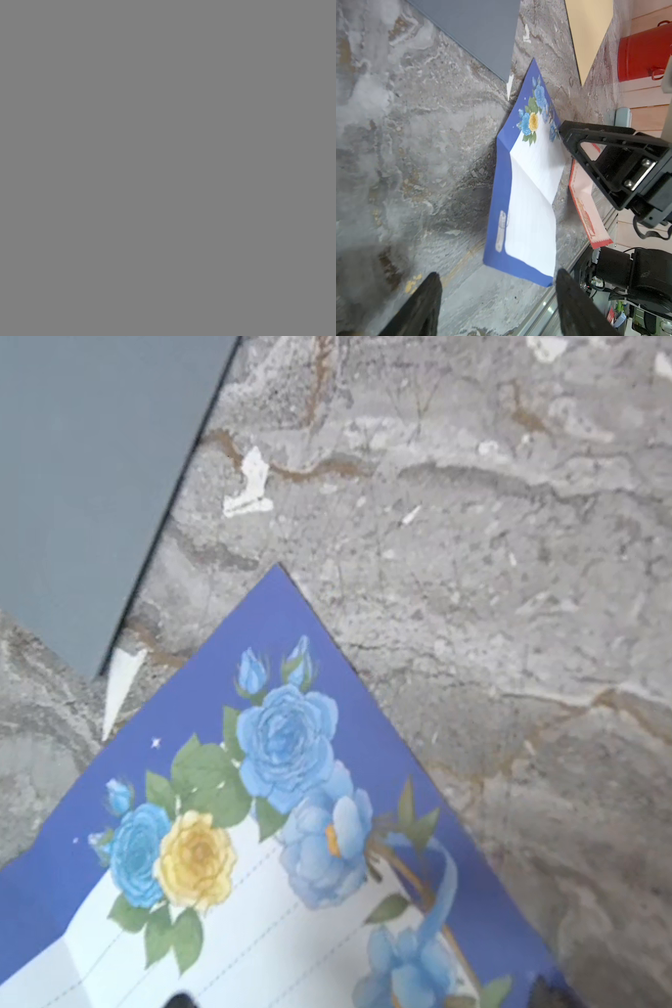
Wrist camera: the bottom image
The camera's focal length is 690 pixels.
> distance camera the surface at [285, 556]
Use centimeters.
13.2 cm
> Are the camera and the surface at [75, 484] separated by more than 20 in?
nope
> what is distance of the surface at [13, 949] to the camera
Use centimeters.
15.8 cm
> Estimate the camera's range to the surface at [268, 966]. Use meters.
0.122 m
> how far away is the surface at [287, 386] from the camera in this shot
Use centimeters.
13.6 cm
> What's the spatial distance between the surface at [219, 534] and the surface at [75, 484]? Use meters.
0.047 m
